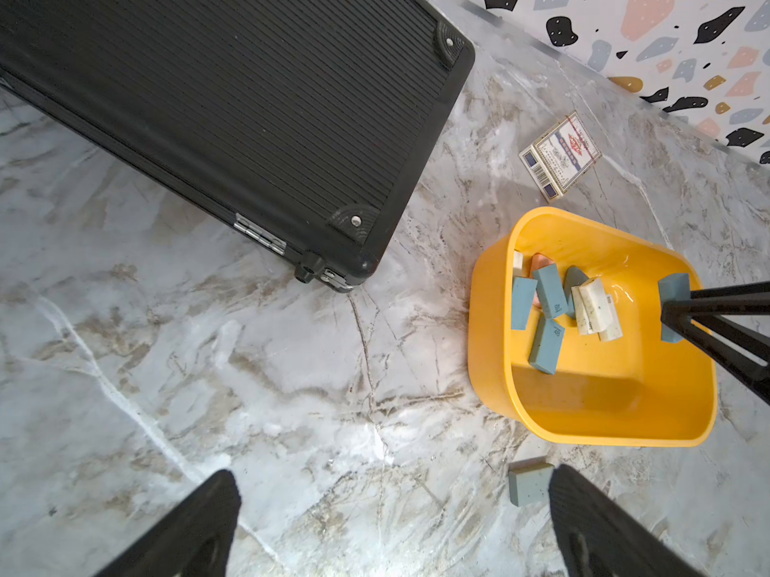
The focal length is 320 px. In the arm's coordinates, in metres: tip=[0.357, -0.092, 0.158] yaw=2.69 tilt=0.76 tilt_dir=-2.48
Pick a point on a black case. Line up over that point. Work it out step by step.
Black case: at (212, 125)
Where the gripper would land: (314, 418)
Gap right in the picture ≈ -0.070 m
Gap up in the picture ≈ 0.152 m
Picture right, in the arm's axes = (cos(yaw), sin(yaw)) = (cos(2.69), sin(2.69)) = (-0.900, 0.436)
Picture up, in the arm's axes = (-sin(yaw), cos(yaw)) = (-0.436, -0.900)
Move = gap right × picture right + gap up × picture up = -0.070 × (-0.900, 0.436) + 0.152 × (-0.436, -0.900) = (-0.003, -0.167) m
Goal = tip + move = (0.357, -0.092) + (-0.003, -0.167) = (0.354, -0.259) m
Distance to move = √((-0.003)² + (-0.167)²) = 0.167 m
Lined up already (within 0.02 m)? 0.167 ≥ 0.02, so no
